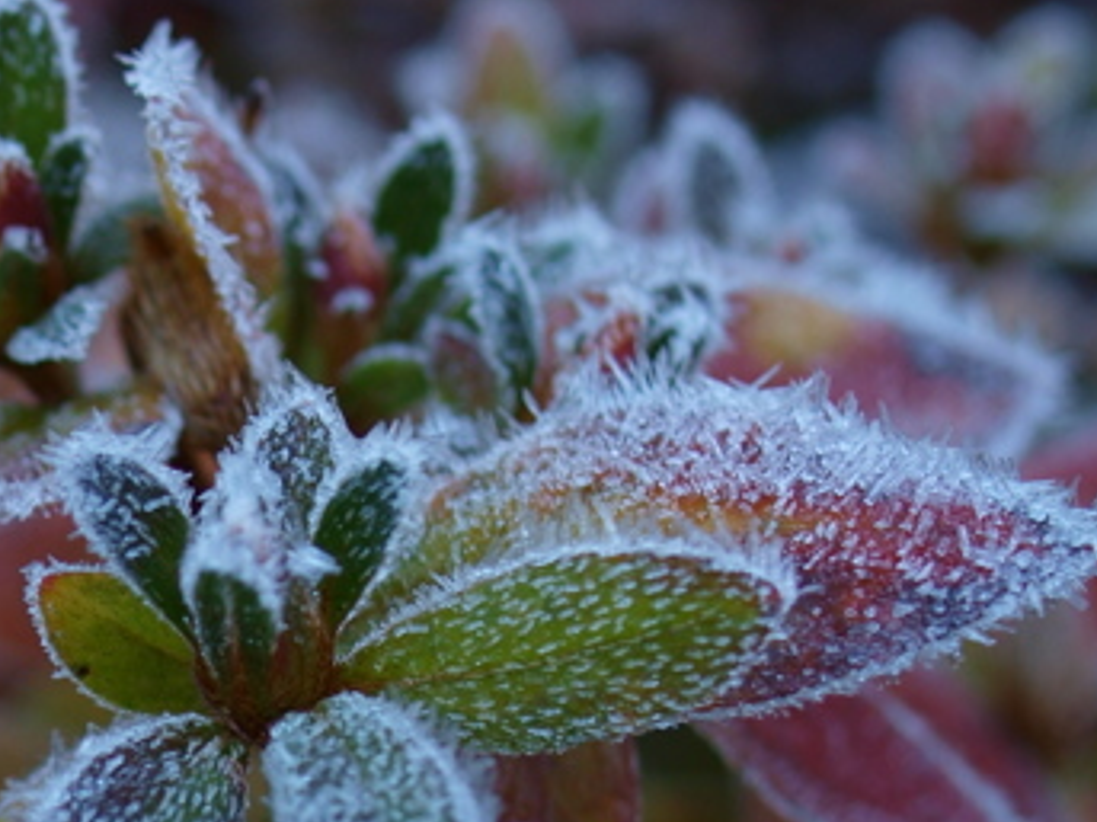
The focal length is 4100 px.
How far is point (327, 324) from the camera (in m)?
0.216
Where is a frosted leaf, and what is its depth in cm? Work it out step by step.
Location: (785, 506)
Endpoints: (439, 487), (1085, 574)
Size in pixels = √((1085 - 439)² + (574 - 487)²) = 652 px
Real size ≈ 3.0 cm
Distance from the camera = focal length · real size / size in pixels = 4100 · 3.0 / 652 = 18.9 cm
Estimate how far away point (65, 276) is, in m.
0.210
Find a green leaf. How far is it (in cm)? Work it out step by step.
Location: (570, 644)
Endpoints: (340, 676), (778, 618)
Size in pixels = √((778 - 340)² + (676 - 618)²) = 442 px
Real size ≈ 2.0 cm
Distance from the camera = focal length · real size / size in pixels = 4100 · 2.0 / 442 = 18.6 cm
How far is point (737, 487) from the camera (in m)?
0.186
